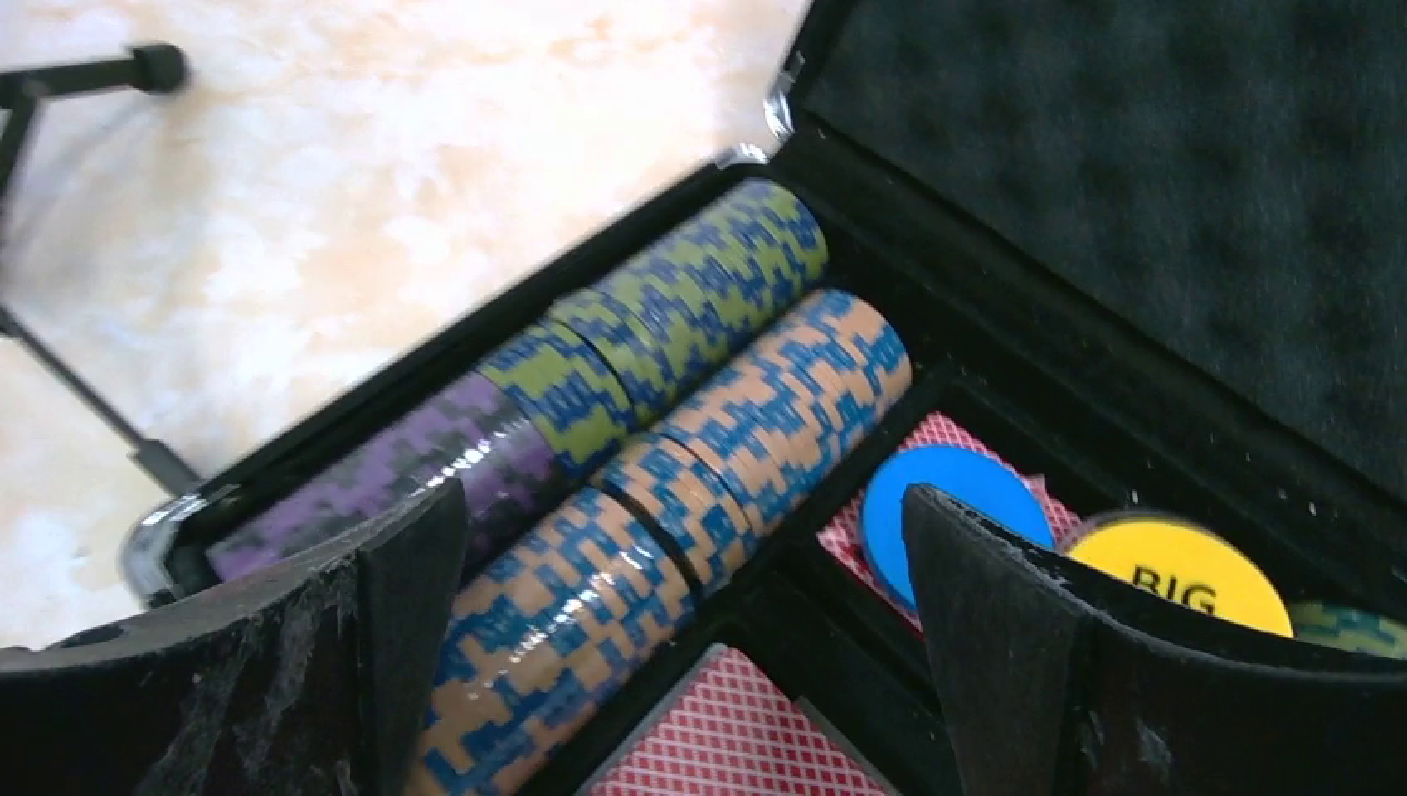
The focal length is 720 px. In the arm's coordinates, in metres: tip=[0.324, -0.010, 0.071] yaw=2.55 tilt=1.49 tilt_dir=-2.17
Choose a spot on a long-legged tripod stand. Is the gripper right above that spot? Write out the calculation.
Long-legged tripod stand: pixel (148, 73)
Going straight down, the gripper lands at: (681, 522)
Gap right in the picture ≈ -0.198 m
Gap up in the picture ≈ 0.180 m
Picture right, in the arm's axes = (cos(yaw), sin(yaw)) = (cos(2.55), sin(2.55)) = (-0.830, 0.558)
Picture up, in the arm's axes = (-sin(yaw), cos(yaw)) = (-0.558, -0.830)
Move = gap right · picture right + gap up · picture up = -0.198 · (-0.830, 0.558) + 0.180 · (-0.558, -0.830) = (0.064, -0.260) m
Target = tip + move = (0.324, -0.010) + (0.064, -0.260) = (0.388, -0.270) m
Distance to move = √(0.064² + (-0.260)²) = 0.268 m
Lined up (within 0.02 m)? 0.268 ≥ 0.02, so no
